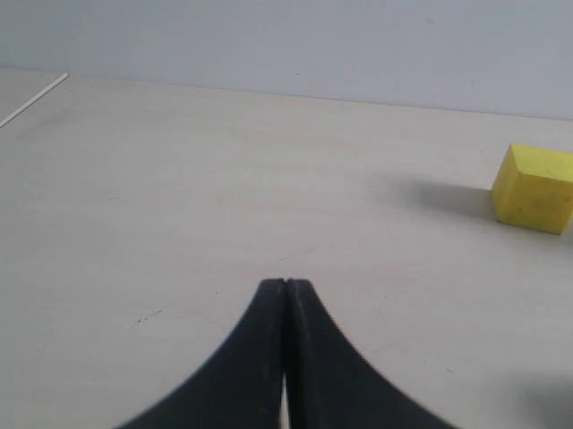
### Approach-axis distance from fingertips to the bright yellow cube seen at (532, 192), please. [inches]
The bright yellow cube seen at (532, 192): 11.4 inches.

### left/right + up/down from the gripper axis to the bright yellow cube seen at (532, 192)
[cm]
Go 23.0 centimetres to the right and 7.3 centimetres down.

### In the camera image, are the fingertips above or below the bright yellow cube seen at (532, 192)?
The fingertips appear below the bright yellow cube seen at (532, 192) in the camera image.

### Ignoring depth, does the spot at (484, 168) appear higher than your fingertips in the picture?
Yes.

